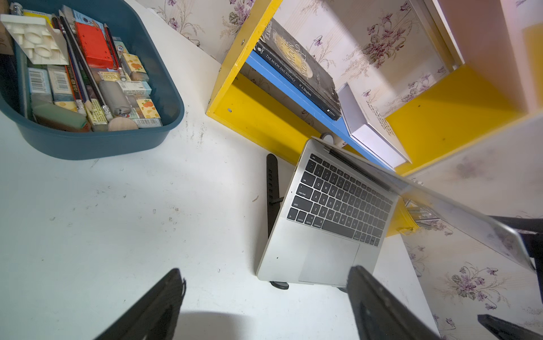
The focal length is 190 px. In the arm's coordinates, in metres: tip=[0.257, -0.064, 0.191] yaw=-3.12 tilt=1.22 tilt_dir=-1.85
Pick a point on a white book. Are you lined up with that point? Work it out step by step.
White book: at (370, 130)
Where the gripper would land if lowered vertically: (163, 301)
Error right in the image ≈ 0.293 m
Error up in the image ≈ 0.298 m
Image right, in the arm's axes = (cos(yaw), sin(yaw)) = (cos(-3.12), sin(-3.12)) = (-1.000, -0.022)
Image up, in the arm's axes = (-sin(yaw), cos(yaw)) = (0.022, -1.000)
Move = error right × image right + error up × image up = 0.293 × (-1.000, -0.022) + 0.298 × (0.022, -1.000) = (-0.286, -0.304) m
Goal = tip + move = (0.257, -0.064) + (-0.286, -0.304) = (-0.029, -0.368) m
Distance to move = √((-0.286)² + (-0.304)²) = 0.417 m
Lined up (within 0.02 m)? 0.417 ≥ 0.02, so no
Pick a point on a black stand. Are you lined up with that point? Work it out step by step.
Black stand: at (272, 172)
Where the gripper would land if lowered vertically: (163, 301)
Error right in the image ≈ 0.155 m
Error up in the image ≈ 0.228 m
Image right, in the arm's axes = (cos(yaw), sin(yaw)) = (cos(-3.12), sin(-3.12)) = (-1.000, -0.022)
Image up, in the arm's axes = (-sin(yaw), cos(yaw)) = (0.022, -1.000)
Move = error right × image right + error up × image up = 0.155 × (-1.000, -0.022) + 0.228 × (0.022, -1.000) = (-0.150, -0.231) m
Goal = tip + move = (0.257, -0.064) + (-0.150, -0.231) = (0.107, -0.295) m
Distance to move = √((-0.150)² + (-0.231)²) = 0.275 m
Lined up (within 0.02 m)? 0.275 ≥ 0.02, so no
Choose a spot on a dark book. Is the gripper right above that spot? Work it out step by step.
Dark book: at (278, 47)
Where the gripper would land if lowered vertically: (163, 301)
Error right in the image ≈ 0.044 m
Error up in the image ≈ 0.352 m
Image right, in the arm's axes = (cos(yaw), sin(yaw)) = (cos(-3.12), sin(-3.12)) = (-1.000, -0.022)
Image up, in the arm's axes = (-sin(yaw), cos(yaw)) = (0.022, -1.000)
Move = error right × image right + error up × image up = 0.044 × (-1.000, -0.022) + 0.352 × (0.022, -1.000) = (-0.036, -0.353) m
Goal = tip + move = (0.257, -0.064) + (-0.036, -0.353) = (0.221, -0.417) m
Distance to move = √((-0.036)² + (-0.353)²) = 0.355 m
Lined up (within 0.02 m)? 0.355 ≥ 0.02, so no
